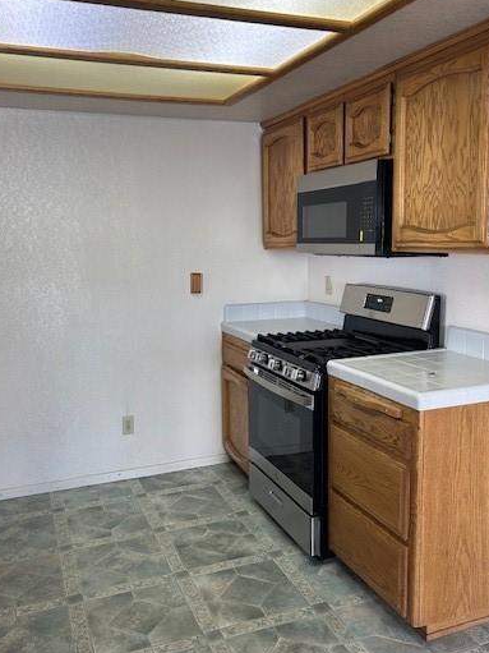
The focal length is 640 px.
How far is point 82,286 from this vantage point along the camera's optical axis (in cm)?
354

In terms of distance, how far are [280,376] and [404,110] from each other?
123 cm

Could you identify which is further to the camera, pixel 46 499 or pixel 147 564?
pixel 46 499

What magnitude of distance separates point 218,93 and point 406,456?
77.1 inches

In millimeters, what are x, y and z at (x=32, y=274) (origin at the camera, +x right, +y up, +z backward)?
(-1130, 278, -3426)

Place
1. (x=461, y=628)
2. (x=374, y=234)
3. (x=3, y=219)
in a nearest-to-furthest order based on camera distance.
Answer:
(x=461, y=628) < (x=374, y=234) < (x=3, y=219)

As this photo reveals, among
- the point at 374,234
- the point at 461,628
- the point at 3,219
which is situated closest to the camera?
the point at 461,628

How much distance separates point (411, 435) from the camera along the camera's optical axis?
2079 mm

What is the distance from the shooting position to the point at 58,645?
221 centimetres

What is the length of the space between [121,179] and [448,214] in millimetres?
1922

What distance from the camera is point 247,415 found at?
11.4ft

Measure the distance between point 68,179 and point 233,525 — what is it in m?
2.00

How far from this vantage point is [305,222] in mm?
3280

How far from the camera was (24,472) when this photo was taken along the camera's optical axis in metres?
3.52

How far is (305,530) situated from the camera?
2.74 metres

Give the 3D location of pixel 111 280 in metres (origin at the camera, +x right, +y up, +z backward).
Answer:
(-0.74, 0.26, -3.59)

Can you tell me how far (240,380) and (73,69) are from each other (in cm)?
176

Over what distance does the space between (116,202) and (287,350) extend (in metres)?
1.37

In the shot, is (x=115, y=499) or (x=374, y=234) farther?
(x=115, y=499)

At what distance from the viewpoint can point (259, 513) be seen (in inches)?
128

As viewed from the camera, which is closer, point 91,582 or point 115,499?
point 91,582

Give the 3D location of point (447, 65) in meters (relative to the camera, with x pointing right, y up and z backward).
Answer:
(0.72, 0.92, -2.28)

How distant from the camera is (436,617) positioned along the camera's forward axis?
2.15 m
